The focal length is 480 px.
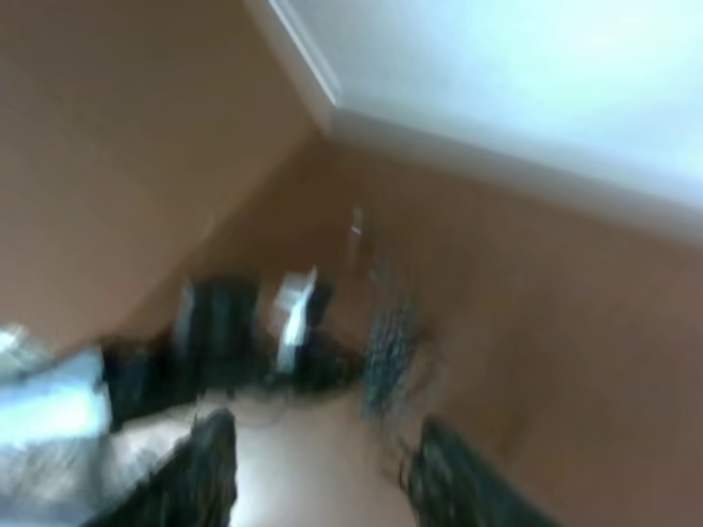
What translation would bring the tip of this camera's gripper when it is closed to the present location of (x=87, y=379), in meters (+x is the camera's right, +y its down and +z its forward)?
(-0.221, 0.065, 0.299)

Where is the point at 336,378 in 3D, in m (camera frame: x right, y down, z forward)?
(-0.017, 0.125, 0.516)

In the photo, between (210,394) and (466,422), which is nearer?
(210,394)

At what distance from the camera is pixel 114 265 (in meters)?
0.945

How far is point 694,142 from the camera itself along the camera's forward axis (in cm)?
50.0

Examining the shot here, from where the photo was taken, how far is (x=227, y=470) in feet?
0.280

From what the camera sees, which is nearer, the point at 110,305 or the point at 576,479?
the point at 576,479

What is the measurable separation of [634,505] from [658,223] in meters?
0.354

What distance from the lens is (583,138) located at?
60.5 centimetres

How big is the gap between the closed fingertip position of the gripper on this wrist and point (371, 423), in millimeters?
558

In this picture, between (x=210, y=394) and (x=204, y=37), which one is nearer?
(x=210, y=394)

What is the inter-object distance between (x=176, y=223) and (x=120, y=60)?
0.327 meters

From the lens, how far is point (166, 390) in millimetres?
421

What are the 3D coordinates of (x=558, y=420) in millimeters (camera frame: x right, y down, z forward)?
(229, 175, 536)

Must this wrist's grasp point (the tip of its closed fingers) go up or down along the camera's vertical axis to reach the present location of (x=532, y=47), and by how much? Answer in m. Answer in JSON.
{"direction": "up", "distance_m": 0.286}

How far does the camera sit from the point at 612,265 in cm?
62.6

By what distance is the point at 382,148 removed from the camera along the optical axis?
3.310 ft

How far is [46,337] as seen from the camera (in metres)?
0.915

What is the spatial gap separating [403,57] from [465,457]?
0.780 m

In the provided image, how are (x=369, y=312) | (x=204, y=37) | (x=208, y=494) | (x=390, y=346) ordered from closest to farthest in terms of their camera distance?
(x=208, y=494)
(x=390, y=346)
(x=369, y=312)
(x=204, y=37)

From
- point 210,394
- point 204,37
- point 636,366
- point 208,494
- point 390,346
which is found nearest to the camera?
point 208,494

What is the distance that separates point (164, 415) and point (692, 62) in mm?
579

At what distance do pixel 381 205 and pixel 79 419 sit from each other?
0.628m

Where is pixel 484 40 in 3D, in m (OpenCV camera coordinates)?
(0.168, -0.284, 0.608)

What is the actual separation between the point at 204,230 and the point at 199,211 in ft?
0.151

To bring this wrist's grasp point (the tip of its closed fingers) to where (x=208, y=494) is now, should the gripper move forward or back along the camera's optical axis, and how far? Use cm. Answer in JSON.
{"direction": "back", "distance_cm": 2.2}

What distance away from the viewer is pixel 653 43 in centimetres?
45.3
